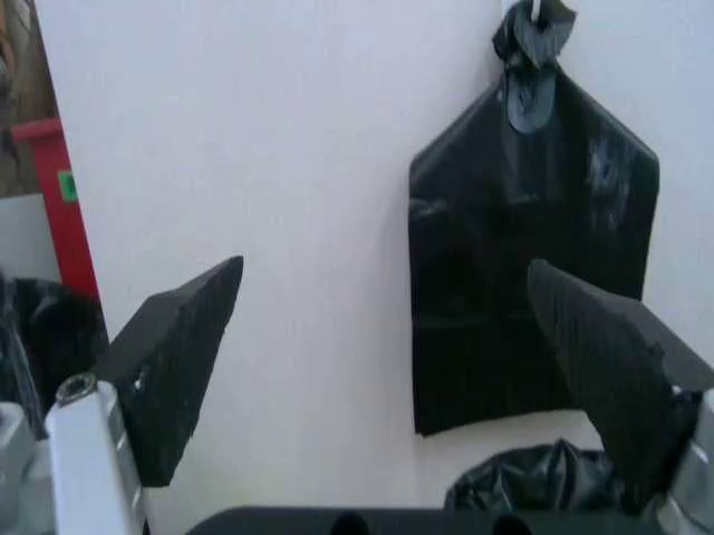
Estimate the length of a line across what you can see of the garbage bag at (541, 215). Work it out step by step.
Real size ≈ 31.0 cm
Opposite edges: (408, 219), (654, 212)
Apparent size = √((654 - 408)² + (219 - 212)²) = 246 px
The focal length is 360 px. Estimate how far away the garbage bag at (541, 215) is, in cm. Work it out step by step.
Depth = focal length × real size / apparent size = 360 × 31.0 / 246 = 45.4 cm
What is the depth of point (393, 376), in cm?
54.1
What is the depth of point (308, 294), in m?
0.512
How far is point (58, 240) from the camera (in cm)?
64.3
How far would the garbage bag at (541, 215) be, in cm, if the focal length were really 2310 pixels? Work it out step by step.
Depth = focal length × real size / apparent size = 2310 × 31.0 / 246 = 291.1 cm
